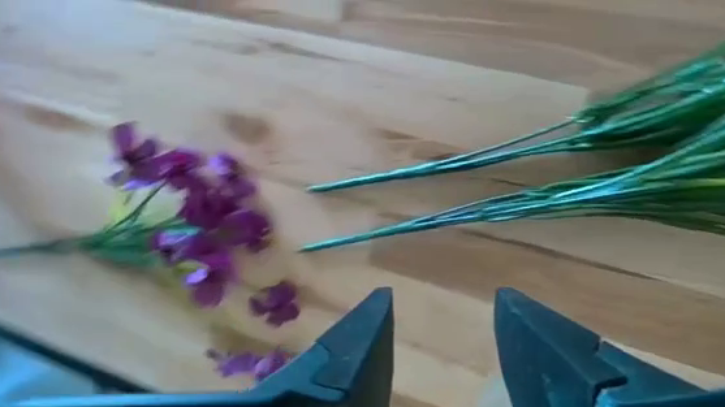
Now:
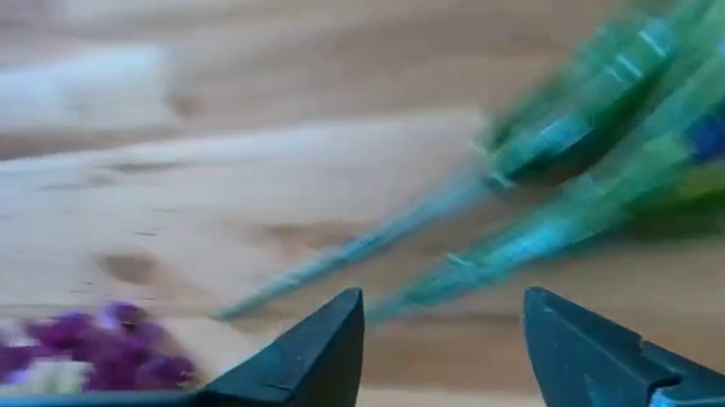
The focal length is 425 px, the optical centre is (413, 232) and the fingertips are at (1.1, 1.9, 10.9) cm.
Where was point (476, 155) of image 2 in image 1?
[570, 123]
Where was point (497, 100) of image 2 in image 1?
[602, 89]
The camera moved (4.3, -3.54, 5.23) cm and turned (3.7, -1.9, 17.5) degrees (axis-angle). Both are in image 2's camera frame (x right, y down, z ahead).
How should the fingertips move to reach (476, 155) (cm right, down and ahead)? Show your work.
Match in image 1: (570, 123)
Lens distortion: small
Without the rotation = (570, 123) rotated by (-3.7, 1.9, -17.5) degrees = (547, 107)
Disparity in x = 547 - 476 = 71 px
Pixels from centre = 547 - 413 = 134 px
Depth = (focal length * move right - pixels from centre * move ahead) / disparity = (425 * 4.3 - 134 * 5.23) / 71 = (1827.5 - 700.82) / 71 = 1126.68 / 71 = 15.9 cm
Right of the camera = (x - centre x) * depth / focal length = (476 - 413) * 15.9 / 425 = 2.4 cm
Down from the camera = (y - centre y) * depth / focal length = (155 - 232) * 15.9 / 425 = -2.9 cm
From the fingertips = (right, down, depth) - fingertips = (2.4, -2.9, 15.9) - (1.1, 1.9, 10.9) = (1.3, -4.8, 5.0) cm
Between the fingers? no
